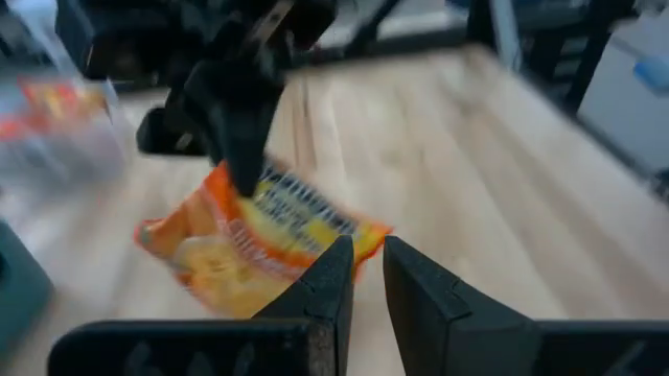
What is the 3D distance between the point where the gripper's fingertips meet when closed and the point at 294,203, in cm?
11.2

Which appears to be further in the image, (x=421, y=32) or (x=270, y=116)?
(x=421, y=32)

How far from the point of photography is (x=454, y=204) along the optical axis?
0.33 metres

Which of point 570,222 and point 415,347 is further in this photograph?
point 570,222

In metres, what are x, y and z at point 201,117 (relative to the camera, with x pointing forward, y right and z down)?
(0.222, -0.089, -0.048)

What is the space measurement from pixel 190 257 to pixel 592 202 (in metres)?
0.34

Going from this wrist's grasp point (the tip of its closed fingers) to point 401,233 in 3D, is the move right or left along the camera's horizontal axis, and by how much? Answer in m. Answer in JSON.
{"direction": "right", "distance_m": 0.048}

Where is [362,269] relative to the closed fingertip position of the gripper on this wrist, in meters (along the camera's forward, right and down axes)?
(0.175, 0.011, 0.047)

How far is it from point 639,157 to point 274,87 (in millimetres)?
374

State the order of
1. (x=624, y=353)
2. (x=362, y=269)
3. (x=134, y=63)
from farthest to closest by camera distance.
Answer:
(x=362, y=269), (x=134, y=63), (x=624, y=353)

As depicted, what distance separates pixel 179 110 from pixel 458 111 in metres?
0.35

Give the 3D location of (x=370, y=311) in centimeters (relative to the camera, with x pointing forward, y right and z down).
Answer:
(25.6, 2.5, 9.1)

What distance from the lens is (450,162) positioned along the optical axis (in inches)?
14.63

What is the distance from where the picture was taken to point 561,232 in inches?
11.34

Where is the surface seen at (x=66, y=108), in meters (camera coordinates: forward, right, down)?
(0.391, -0.316, -0.097)

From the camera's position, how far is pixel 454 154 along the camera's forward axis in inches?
15.01

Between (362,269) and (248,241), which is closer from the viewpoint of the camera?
(248,241)

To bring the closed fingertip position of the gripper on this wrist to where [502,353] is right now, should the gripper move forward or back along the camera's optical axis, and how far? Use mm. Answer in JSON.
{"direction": "back", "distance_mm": 67}

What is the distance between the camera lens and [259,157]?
8.42 inches

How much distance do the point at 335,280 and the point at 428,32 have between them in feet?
2.08

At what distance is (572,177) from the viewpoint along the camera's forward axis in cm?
33.5

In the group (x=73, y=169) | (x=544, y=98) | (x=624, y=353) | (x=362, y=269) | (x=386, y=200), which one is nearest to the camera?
(x=624, y=353)

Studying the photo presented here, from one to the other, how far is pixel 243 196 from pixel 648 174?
0.38 m

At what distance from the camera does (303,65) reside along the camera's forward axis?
0.60m

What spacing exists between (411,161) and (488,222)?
0.367 feet

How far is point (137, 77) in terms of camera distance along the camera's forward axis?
21.1 cm

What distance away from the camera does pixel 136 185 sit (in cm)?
40.5
